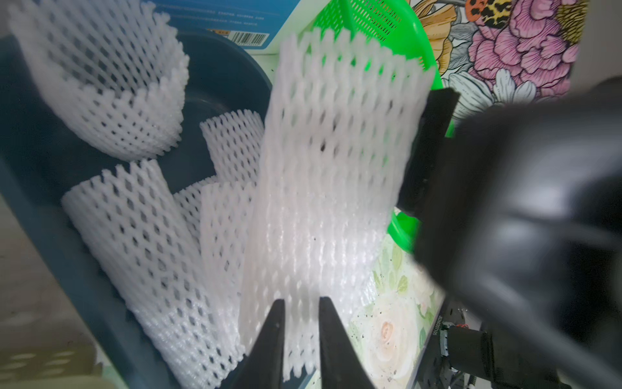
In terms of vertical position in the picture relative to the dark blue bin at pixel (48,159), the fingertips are further down.
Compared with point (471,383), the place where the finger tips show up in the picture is higher.
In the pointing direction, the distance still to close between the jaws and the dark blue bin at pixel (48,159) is 7.1cm.
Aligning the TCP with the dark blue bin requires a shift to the left.
